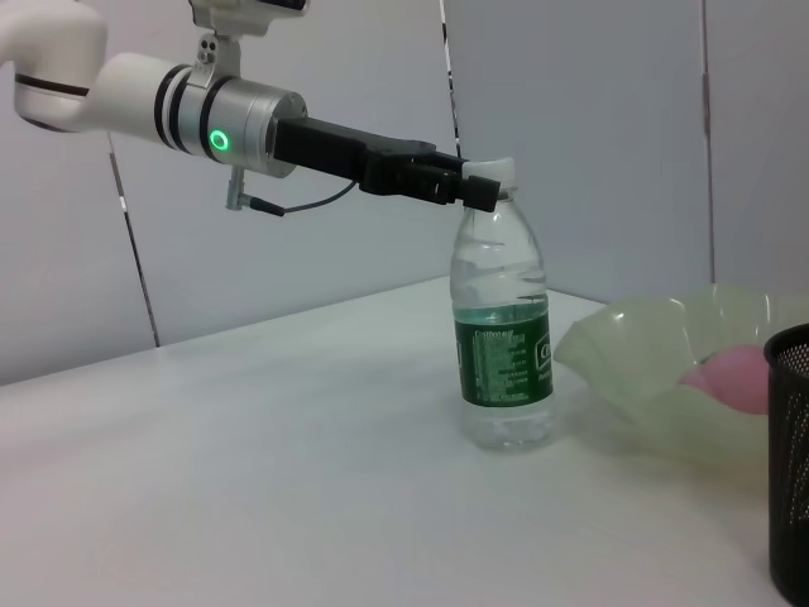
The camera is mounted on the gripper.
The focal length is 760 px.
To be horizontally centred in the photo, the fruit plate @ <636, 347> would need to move left.
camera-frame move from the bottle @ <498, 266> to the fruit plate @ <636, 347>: 11 centimeters to the right, 5 centimeters down and 10 centimeters forward
